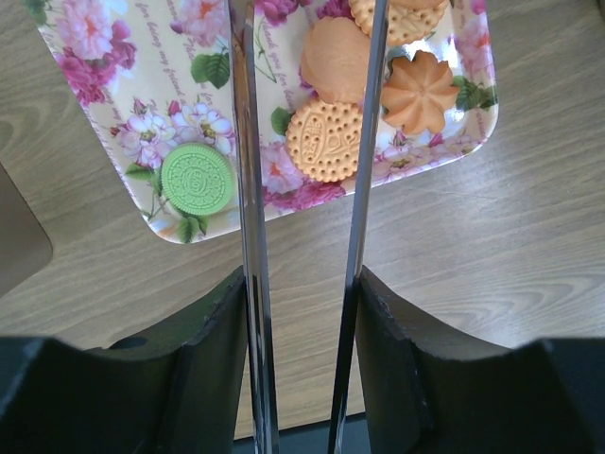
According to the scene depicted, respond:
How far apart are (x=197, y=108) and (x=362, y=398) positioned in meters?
0.251

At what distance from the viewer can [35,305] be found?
28.2 centimetres

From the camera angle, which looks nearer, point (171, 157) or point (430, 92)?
point (430, 92)

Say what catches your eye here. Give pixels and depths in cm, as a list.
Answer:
- floral tray (104,57): 20.4 cm

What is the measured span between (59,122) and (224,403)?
213 millimetres

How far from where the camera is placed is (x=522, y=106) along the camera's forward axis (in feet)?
0.676

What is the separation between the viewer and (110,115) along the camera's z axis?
0.213 m

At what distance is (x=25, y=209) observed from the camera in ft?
0.808

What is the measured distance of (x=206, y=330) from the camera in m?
0.084

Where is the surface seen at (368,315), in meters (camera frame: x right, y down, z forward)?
(0.018, 0.025, 0.109)

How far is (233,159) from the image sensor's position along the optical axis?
8.79 inches

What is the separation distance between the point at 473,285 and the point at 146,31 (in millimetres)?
255

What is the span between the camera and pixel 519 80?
0.660 ft

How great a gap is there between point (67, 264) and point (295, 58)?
0.706 feet

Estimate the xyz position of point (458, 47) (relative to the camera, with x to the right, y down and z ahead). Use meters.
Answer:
(0.080, -0.096, 0.192)

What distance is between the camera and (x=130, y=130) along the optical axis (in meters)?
0.221

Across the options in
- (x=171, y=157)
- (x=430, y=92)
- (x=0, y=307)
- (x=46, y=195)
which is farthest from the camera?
(x=0, y=307)

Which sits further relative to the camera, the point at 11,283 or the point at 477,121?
the point at 11,283
